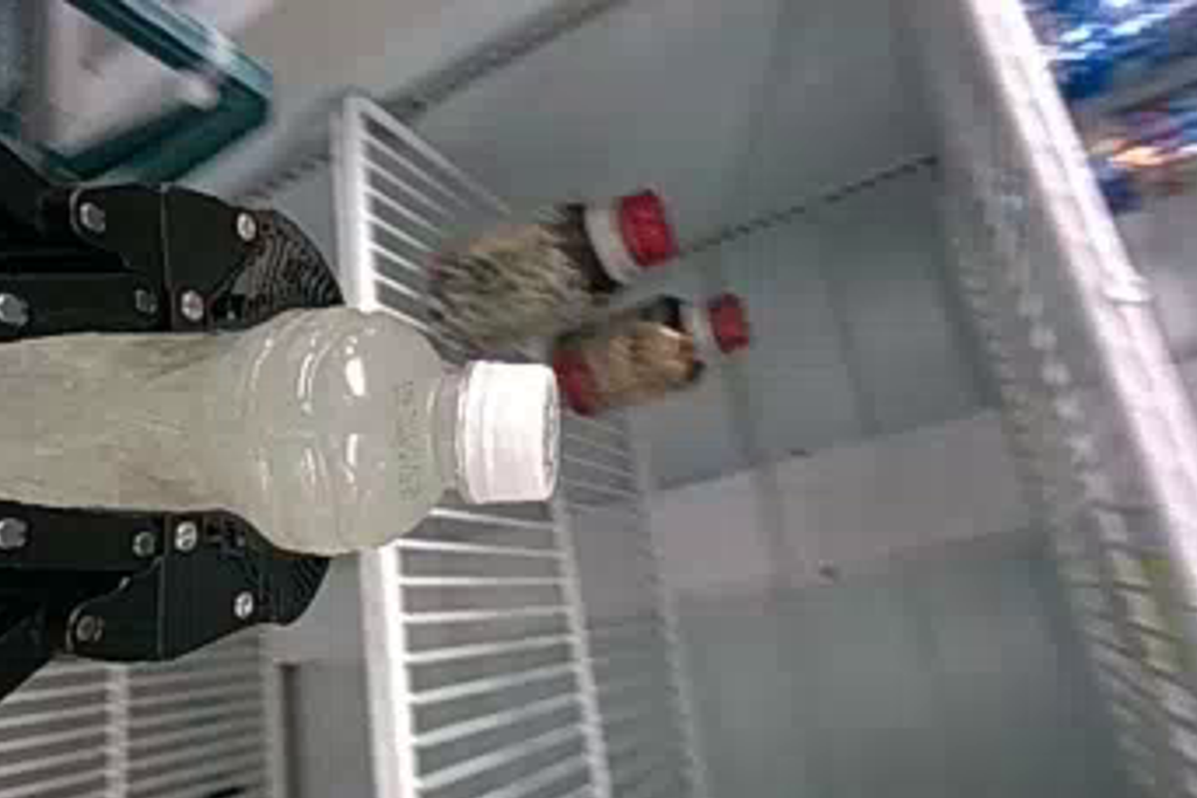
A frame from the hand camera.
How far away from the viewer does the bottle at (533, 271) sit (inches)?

The camera is 15.0 inches from the bottle at (533, 271).

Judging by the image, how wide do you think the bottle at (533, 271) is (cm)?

Approximately 5.2 centimetres.

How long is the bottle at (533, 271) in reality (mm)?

I'd say 130 millimetres.

